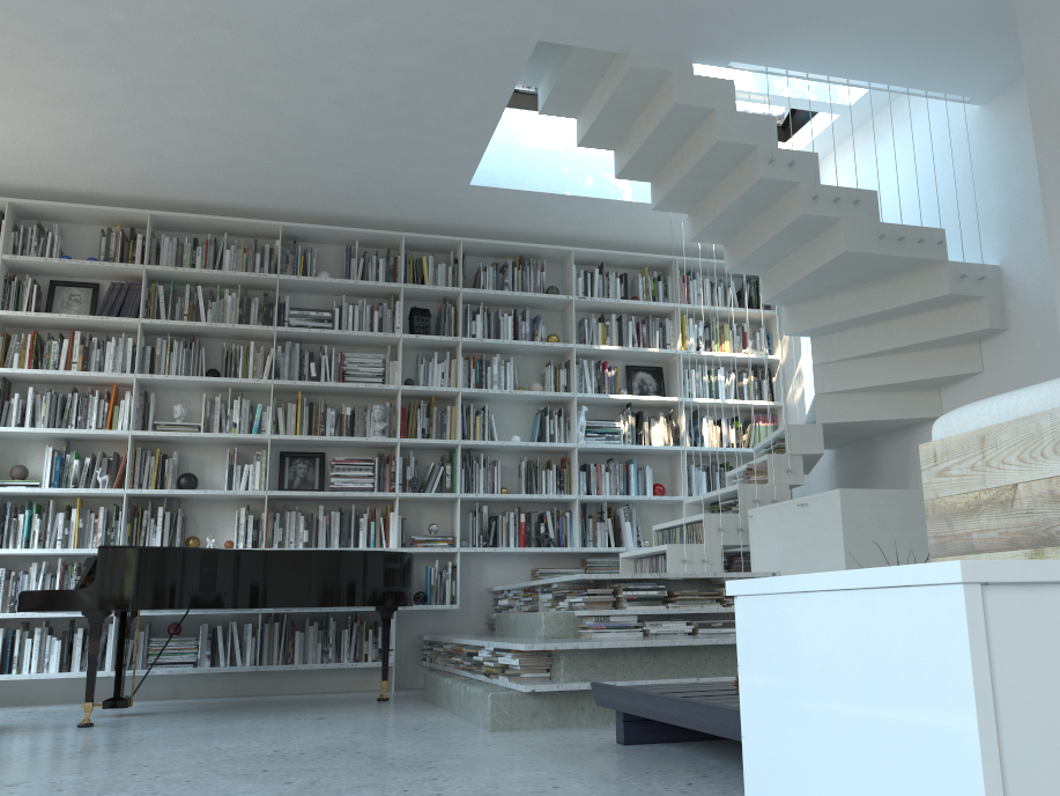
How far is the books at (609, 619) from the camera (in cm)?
508.1
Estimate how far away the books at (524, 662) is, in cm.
453.5
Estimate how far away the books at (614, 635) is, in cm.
504.8
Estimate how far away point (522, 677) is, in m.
4.508
